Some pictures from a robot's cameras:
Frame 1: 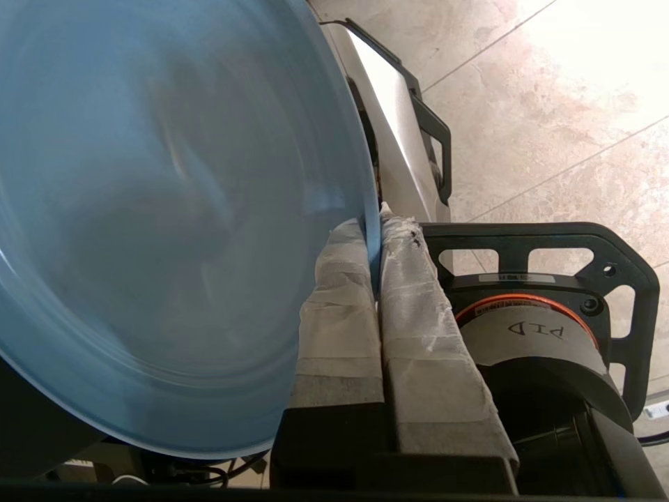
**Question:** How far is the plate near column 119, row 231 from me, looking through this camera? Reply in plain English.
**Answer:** About 192 millimeters from the camera.

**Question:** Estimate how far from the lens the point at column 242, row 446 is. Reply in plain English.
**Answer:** I'd say 170 millimeters.

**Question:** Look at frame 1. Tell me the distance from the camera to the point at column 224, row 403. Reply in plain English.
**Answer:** About 184 millimeters.

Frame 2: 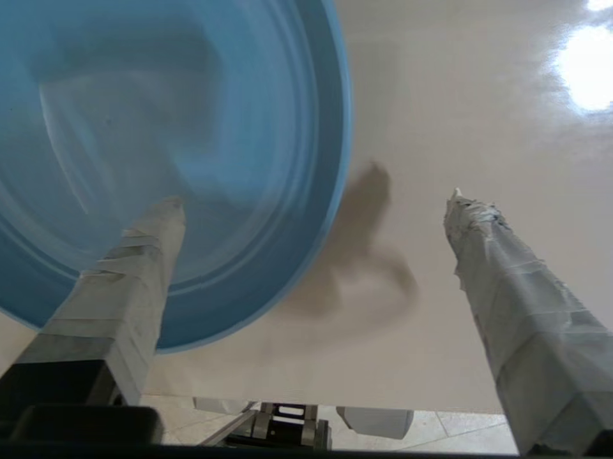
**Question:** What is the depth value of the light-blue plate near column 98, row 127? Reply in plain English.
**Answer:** Depth: 178 millimeters.

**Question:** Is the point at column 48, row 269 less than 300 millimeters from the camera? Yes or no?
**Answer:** yes

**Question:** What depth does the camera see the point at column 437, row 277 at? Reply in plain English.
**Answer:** It's about 173 millimeters away.

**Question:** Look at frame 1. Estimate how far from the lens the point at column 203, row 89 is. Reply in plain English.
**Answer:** The depth is 158 millimeters.

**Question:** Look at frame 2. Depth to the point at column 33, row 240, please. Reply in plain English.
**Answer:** Somewhere near 188 millimeters.

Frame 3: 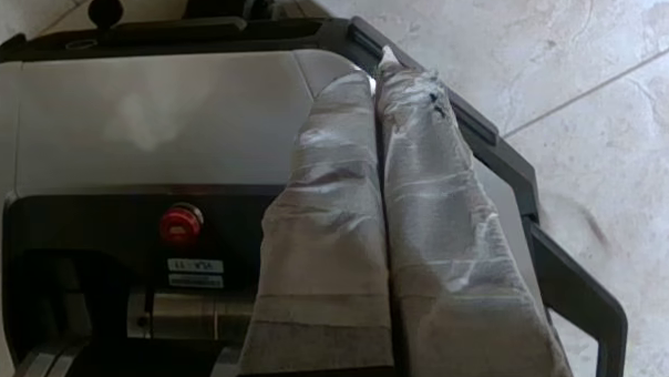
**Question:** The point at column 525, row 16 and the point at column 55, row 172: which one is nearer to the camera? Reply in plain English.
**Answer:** The point at column 55, row 172.

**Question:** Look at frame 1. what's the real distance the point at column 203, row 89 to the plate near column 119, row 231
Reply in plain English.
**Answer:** ~75 millimeters

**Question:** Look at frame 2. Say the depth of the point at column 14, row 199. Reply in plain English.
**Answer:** I'd say 183 millimeters.

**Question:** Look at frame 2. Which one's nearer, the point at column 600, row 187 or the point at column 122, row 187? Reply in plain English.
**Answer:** Should be the point at column 600, row 187.

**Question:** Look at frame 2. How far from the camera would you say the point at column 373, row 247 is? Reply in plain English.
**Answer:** It's roughly 172 millimeters from the lens.

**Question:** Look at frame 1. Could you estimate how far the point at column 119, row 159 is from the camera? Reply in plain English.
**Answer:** About 182 millimeters.

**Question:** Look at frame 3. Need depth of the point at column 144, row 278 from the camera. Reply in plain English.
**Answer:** The depth is 533 millimeters.

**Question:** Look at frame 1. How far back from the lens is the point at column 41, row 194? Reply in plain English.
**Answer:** I'd estimate 184 millimeters.

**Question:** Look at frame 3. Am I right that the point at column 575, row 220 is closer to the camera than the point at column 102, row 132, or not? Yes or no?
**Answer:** no

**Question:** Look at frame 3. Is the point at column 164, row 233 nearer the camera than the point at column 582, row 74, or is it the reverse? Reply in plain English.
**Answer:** That's the point at column 164, row 233.

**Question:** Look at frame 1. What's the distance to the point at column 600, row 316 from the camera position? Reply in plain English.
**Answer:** That's 270 millimeters.

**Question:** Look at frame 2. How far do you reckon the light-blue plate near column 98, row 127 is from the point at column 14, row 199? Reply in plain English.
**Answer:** Around 54 millimeters.

